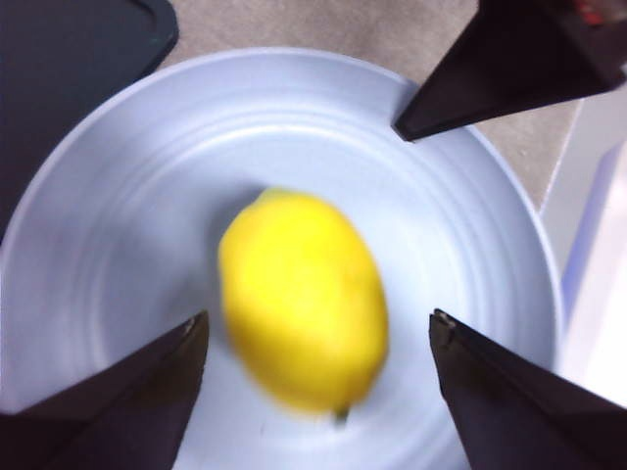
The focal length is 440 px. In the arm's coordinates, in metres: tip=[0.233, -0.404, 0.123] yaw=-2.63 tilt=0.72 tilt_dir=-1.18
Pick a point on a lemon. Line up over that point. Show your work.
Lemon: at (302, 299)
Spot straight below the gripper: (313, 336)
Gap right in the picture ≈ -0.004 m
Gap up in the picture ≈ 0.013 m
Picture right, in the arm's axes = (cos(yaw), sin(yaw)) = (cos(-2.63), sin(-2.63)) = (-0.872, -0.490)
Picture up, in the arm's axes = (-sin(yaw), cos(yaw)) = (0.490, -0.872)
Move = gap right × picture right + gap up × picture up = -0.004 × (-0.872, -0.490) + 0.013 × (0.490, -0.872) = (0.010, -0.009) m
New position = tip + move = (0.233, -0.404) + (0.010, -0.009) = (0.243, -0.413) m
Length of the move = √(0.010² + (-0.009)²) = 0.013 m
Lined up before the move (within 0.02 m)? 0.013 < 0.02, so yes
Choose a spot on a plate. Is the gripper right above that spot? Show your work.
Plate: at (119, 216)
Spot straight below the gripper: (313, 336)
Gap right in the picture ≈ -0.085 m
Gap up in the picture ≈ 0.058 m
Picture right, in the arm's axes = (cos(yaw), sin(yaw)) = (cos(-2.63), sin(-2.63)) = (-0.872, -0.490)
Picture up, in the arm's axes = (-sin(yaw), cos(yaw)) = (0.490, -0.872)
Move = gap right × picture right + gap up × picture up = -0.085 × (-0.872, -0.490) + 0.058 × (0.490, -0.872) = (0.103, -0.009) m
New position = tip + move = (0.233, -0.404) + (0.103, -0.009) = (0.336, -0.413) m
Length of the move = √(0.103² + (-0.009)²) = 0.103 m
Lined up (within 0.02 m)? 0.103 ≥ 0.02, so no
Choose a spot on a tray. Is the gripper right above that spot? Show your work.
Tray: at (69, 69)
Spot straight below the gripper: (313, 336)
Gap right in the picture ≈ -0.134 m
Gap up in the picture ≈ 0.158 m
Picture right, in the arm's axes = (cos(yaw), sin(yaw)) = (cos(-2.63), sin(-2.63)) = (-0.872, -0.490)
Picture up, in the arm's axes = (-sin(yaw), cos(yaw)) = (0.490, -0.872)
Move = gap right × picture right + gap up × picture up = -0.134 × (-0.872, -0.490) + 0.158 × (0.490, -0.872) = (0.194, -0.072) m
New position = tip + move = (0.233, -0.404) + (0.194, -0.072) = (0.427, -0.476) m
Length of the move = √(0.194² + (-0.072)²) = 0.207 m
Lined up (within 0.02 m)? 0.207 ≥ 0.02, so no
